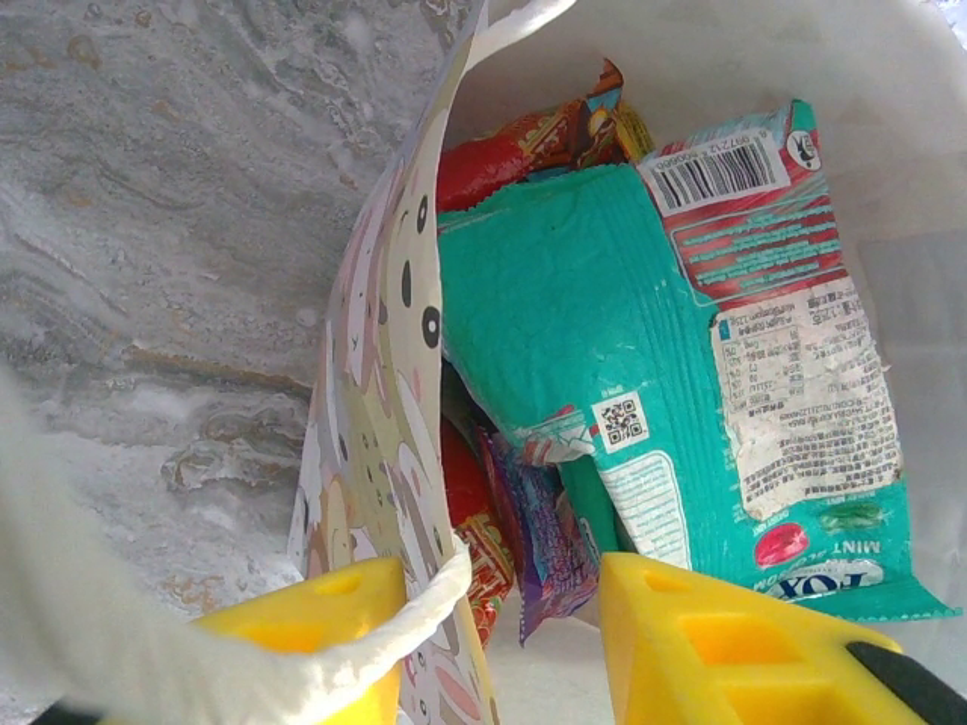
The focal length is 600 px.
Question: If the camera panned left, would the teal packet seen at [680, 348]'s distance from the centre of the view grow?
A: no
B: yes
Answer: B

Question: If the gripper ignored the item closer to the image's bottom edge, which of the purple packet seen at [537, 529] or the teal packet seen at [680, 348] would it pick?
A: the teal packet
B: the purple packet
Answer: A

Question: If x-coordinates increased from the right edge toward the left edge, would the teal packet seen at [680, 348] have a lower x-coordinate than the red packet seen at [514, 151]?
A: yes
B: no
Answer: A

